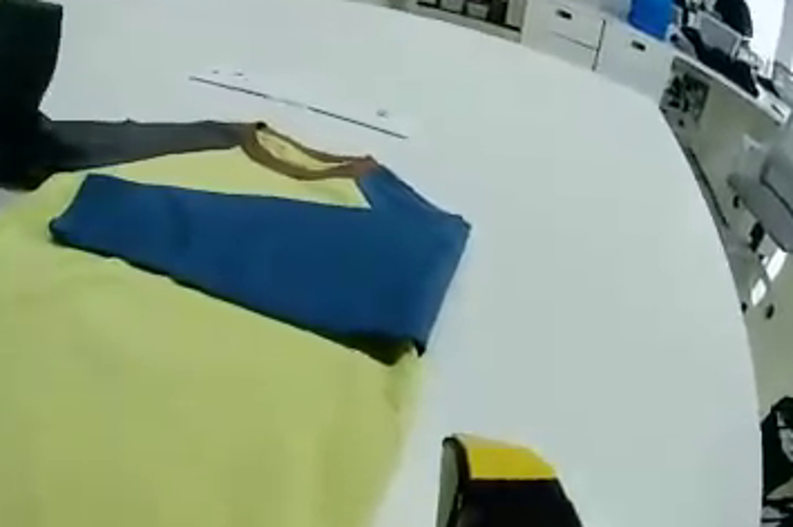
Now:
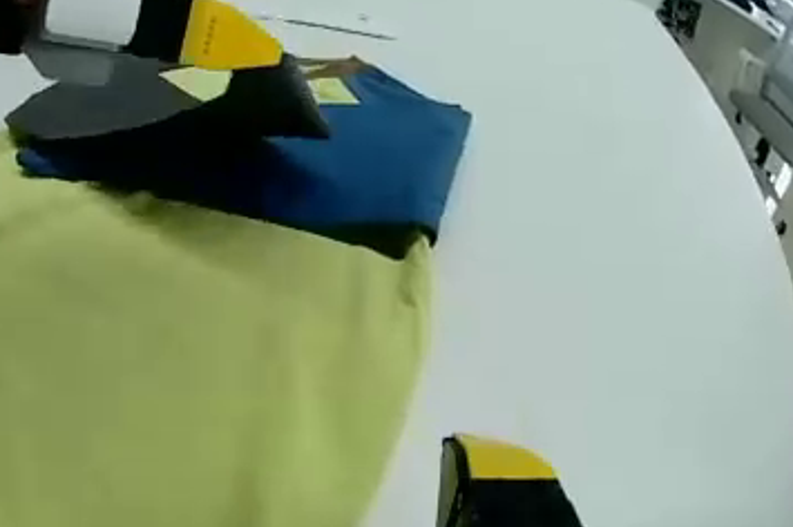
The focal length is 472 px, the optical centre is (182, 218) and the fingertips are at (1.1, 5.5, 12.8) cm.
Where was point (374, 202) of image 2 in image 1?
[372, 311]
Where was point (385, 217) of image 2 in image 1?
[380, 327]
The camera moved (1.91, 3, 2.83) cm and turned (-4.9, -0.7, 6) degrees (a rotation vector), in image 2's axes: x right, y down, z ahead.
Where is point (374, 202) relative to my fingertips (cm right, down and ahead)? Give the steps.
Same point in image 1: (372, 311)
Lens distortion: too large to triangulate
Estimated depth ≈ 25.0 cm
Right of the camera ≈ 10.8 cm
Down from the camera ≈ -0.9 cm
From the fingertips = (right, down, depth) - fingertips = (10.8, -0.9, 25.0) - (1.1, 5.5, 12.8) = (9.7, -6.4, 12.2) cm
Between the fingers? no
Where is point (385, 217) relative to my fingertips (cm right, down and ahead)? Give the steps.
Same point in image 1: (380, 327)
Lens distortion: too large to triangulate
Estimated depth ≈ 23.7 cm
Right of the camera ≈ 10.9 cm
Down from the camera ≈ -0.1 cm
From the fingertips = (right, down, depth) - fingertips = (10.9, -0.1, 23.7) - (1.1, 5.5, 12.8) = (9.8, -5.6, 10.9) cm
Between the fingers? no
